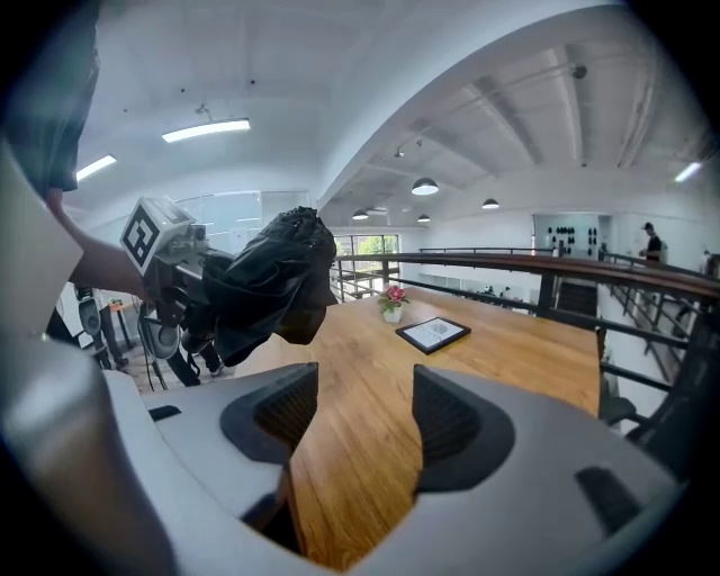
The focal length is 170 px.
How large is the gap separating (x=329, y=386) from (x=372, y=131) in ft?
6.268

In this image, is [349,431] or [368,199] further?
[368,199]

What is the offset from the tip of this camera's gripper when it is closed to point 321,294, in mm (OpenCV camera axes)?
(-46, -40, 105)

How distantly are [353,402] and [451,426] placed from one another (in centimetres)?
29.7

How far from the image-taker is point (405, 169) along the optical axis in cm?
407.4

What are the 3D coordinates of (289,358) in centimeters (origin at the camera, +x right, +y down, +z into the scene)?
(-21.2, 21.3, 44.5)

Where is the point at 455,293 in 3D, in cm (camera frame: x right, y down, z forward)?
(55.6, 5.5, 96.3)

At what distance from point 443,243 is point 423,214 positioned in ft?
4.490

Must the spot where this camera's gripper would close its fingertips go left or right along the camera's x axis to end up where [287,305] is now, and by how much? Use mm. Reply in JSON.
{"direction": "left", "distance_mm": 68}

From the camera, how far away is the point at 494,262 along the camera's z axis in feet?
2.348

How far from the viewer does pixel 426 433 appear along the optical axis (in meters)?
0.070

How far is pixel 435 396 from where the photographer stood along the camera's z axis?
0.069 meters

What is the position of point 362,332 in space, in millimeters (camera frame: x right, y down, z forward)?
(-2, 168, 577)

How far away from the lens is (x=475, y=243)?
16.664 ft

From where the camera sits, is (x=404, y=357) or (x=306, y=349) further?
(x=306, y=349)

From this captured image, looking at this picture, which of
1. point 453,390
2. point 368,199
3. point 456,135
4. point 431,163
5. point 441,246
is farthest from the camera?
point 441,246

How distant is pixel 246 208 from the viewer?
2559 mm

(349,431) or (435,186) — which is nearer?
(349,431)

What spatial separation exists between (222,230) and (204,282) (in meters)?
3.368

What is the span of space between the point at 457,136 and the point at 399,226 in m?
3.580

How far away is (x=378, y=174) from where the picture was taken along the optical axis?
14.028ft

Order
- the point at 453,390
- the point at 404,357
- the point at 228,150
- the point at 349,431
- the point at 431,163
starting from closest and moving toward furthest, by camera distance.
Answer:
1. the point at 453,390
2. the point at 349,431
3. the point at 404,357
4. the point at 228,150
5. the point at 431,163

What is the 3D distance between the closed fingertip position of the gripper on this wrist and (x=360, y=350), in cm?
39.0

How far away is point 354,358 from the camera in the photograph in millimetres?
438

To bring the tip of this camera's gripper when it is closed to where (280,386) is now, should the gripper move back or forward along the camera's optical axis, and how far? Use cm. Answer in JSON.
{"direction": "back", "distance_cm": 4.4}

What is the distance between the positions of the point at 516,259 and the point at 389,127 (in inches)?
57.40

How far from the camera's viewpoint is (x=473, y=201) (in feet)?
15.046
